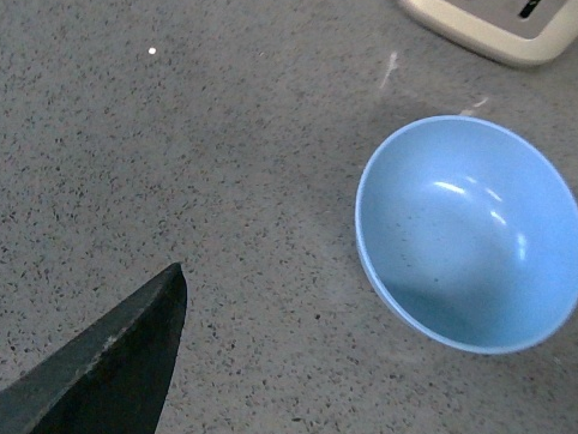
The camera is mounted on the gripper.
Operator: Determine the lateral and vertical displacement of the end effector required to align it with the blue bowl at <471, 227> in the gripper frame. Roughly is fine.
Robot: right 8 cm; down 11 cm
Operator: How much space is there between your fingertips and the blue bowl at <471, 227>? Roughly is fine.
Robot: 22 cm
